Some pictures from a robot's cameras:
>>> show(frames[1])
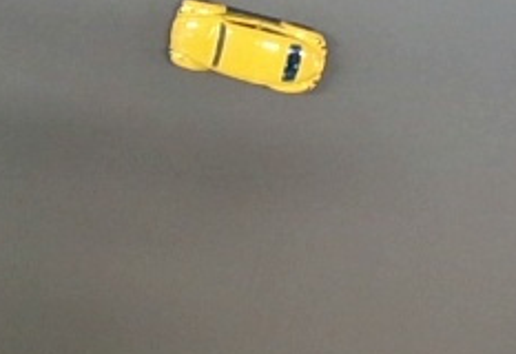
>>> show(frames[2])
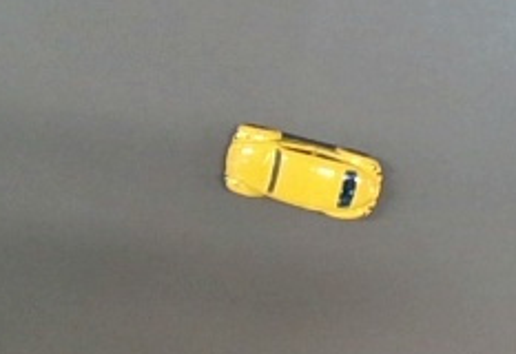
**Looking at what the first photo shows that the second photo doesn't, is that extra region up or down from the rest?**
down

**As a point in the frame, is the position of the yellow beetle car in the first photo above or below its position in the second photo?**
above

